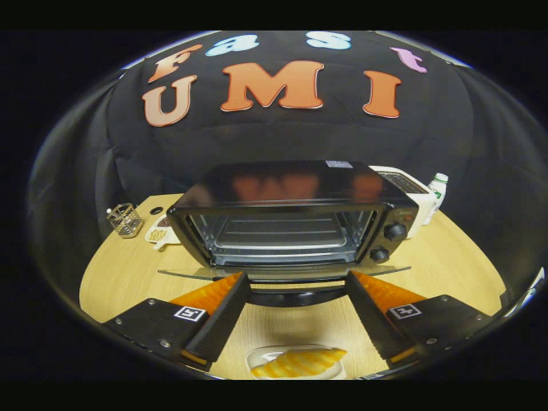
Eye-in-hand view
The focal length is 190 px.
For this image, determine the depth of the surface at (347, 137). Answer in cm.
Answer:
approx. 60.6 cm
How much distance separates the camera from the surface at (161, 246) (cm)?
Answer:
approx. 43.5 cm
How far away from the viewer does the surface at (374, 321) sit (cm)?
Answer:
approx. 7.4 cm
